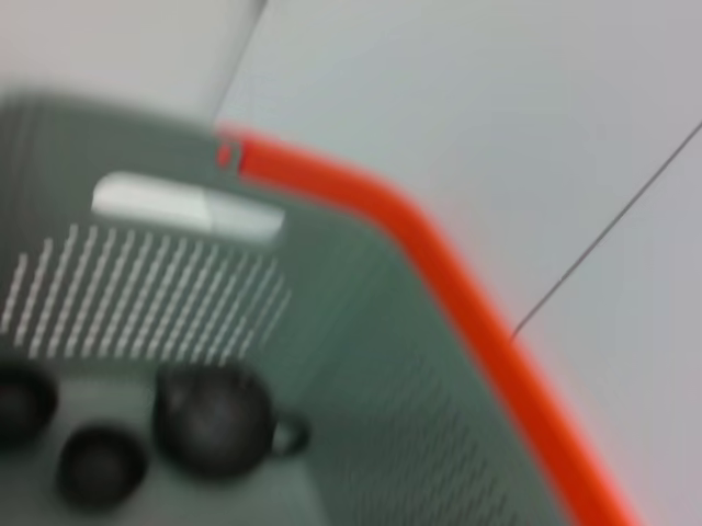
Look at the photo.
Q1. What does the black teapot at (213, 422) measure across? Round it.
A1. 7 centimeters or so.

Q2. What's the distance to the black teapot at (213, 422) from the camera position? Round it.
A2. Estimated at 41 centimeters.

